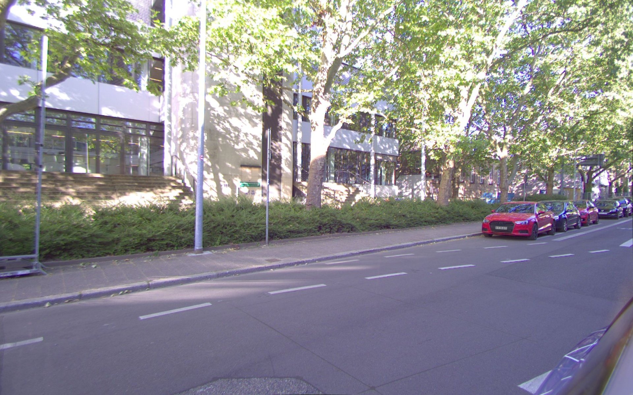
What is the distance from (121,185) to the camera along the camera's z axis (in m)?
13.9

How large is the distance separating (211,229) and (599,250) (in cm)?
1104

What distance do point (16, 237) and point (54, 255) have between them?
69cm

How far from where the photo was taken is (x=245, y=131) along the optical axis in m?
17.9

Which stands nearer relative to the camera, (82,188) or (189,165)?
(82,188)

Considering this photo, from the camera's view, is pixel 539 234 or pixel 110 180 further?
pixel 110 180

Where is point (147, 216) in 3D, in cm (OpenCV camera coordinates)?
(-421, 56, 838)

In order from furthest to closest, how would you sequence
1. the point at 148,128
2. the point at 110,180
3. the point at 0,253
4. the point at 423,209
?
the point at 148,128
the point at 423,209
the point at 110,180
the point at 0,253

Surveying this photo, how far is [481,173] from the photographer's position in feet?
156

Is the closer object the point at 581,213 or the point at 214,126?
the point at 214,126

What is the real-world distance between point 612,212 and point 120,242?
32103 mm

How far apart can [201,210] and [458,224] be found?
12.4m

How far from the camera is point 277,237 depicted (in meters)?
9.74

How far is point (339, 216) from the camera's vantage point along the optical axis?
1168 cm

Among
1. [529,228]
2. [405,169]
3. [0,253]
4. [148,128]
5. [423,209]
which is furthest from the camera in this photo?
[405,169]

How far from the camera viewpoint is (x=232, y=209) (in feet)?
29.8

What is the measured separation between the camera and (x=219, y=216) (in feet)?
30.3

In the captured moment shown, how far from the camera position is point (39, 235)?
5.90m

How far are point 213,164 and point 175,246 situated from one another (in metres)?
9.36

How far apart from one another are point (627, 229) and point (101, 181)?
2369cm

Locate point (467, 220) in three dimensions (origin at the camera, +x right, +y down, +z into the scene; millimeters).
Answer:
(8298, 1351, 17522)

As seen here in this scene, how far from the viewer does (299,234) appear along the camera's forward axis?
10247mm

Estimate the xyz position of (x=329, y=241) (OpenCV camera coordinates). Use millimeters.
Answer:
(528, 1408, 10071)
